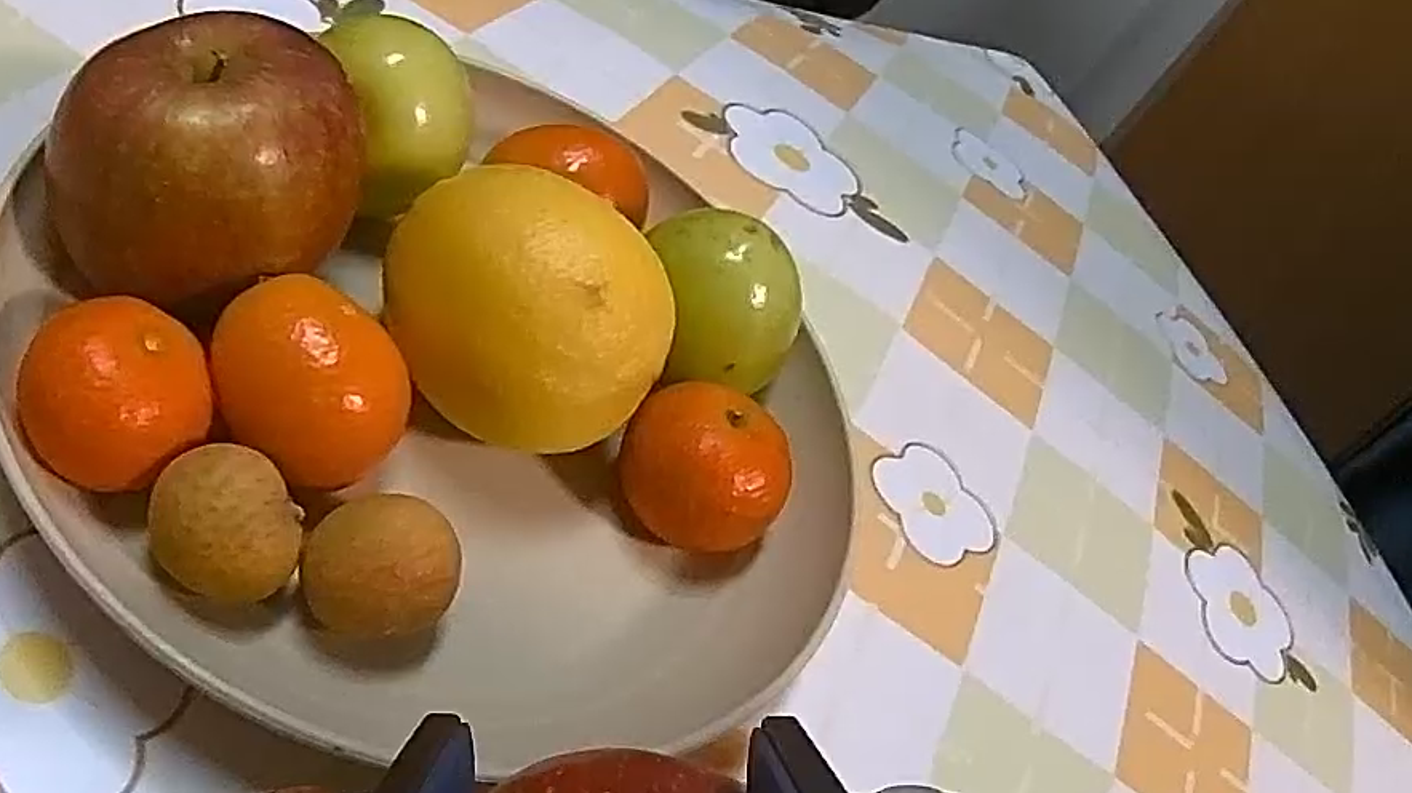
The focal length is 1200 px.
If the large red-yellow apple at x=203, y=160 stays put and the big yellow citrus at x=528, y=307 is nudged sideways toward it, is the big yellow citrus at x=528, y=307 nudged left or right?
left
If a hand at the photo's centre reaches for the large red-yellow apple at x=203, y=160, does it go left or right?
left
In top-left-origin pixel coordinates, would checking whether the y of the large red-yellow apple at x=203, y=160 is below the y of the big yellow citrus at x=528, y=307 numerically return true?
yes
